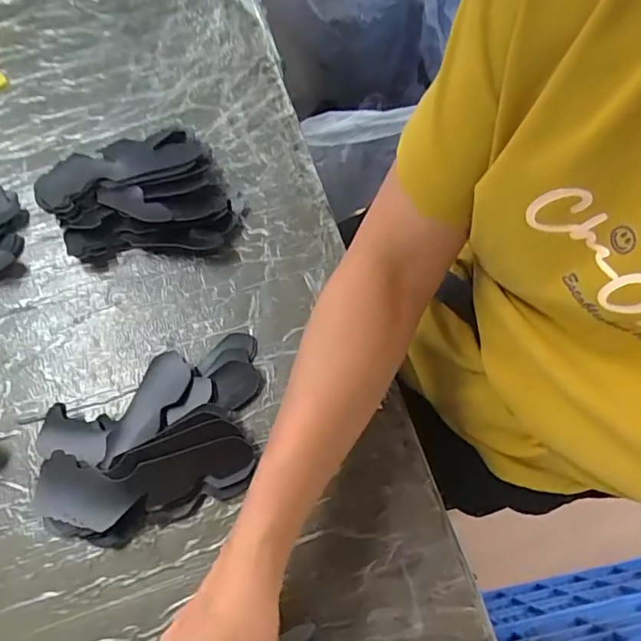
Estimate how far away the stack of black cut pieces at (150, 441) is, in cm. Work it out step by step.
Edge pixels: (35, 488), (262, 388)
Actual span: about 19.1 cm
Span in pixels = sqrt((262 - 35)^2 + (488 - 388)^2) = 248 px
Focal length: about 520 px
Distance = focal length * actual span / span in pixels = 520 * 19.1 / 248 = 40.0 cm
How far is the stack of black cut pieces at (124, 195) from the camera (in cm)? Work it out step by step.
Edge pixels: (35, 200), (231, 200)
Actual span: about 18.1 cm
Span in pixels = 231 - 35 = 196 px
Distance = focal length * actual span / span in pixels = 520 * 18.1 / 196 = 48.0 cm
